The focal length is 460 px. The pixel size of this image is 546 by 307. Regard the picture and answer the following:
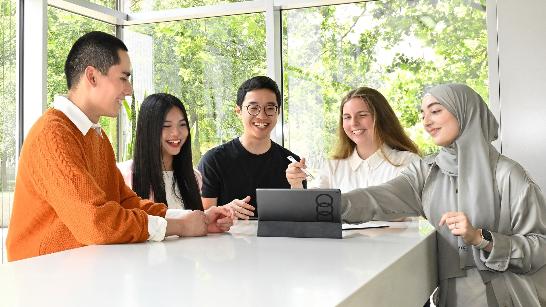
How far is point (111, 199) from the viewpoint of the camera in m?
1.55

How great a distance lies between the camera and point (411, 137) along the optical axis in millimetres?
3391

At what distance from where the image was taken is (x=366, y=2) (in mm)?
3473

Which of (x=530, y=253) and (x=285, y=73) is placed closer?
(x=530, y=253)

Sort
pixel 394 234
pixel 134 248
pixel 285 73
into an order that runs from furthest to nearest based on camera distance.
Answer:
pixel 285 73, pixel 394 234, pixel 134 248

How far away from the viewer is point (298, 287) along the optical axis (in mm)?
740

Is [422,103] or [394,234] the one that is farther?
[422,103]

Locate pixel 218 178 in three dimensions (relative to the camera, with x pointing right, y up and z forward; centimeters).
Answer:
(-30, -14, 249)

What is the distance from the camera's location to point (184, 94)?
12.7 ft

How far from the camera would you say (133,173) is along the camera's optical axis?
222 cm

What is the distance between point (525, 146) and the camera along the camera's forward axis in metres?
3.00

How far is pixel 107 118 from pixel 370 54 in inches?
87.8

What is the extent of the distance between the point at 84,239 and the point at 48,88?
244 centimetres

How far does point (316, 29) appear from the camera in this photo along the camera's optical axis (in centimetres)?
360

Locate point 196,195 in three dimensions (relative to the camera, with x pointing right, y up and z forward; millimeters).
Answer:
(-374, -205, 2238)

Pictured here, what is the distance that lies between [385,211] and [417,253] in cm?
43

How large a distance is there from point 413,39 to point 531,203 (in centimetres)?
222

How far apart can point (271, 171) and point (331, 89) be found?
49.9 inches

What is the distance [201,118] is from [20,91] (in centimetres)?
134

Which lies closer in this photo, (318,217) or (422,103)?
(318,217)

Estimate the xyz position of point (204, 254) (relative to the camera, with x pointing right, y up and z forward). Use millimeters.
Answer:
(-162, -237, 1072)

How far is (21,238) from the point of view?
128cm

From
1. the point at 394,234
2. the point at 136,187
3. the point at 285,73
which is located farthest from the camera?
the point at 285,73
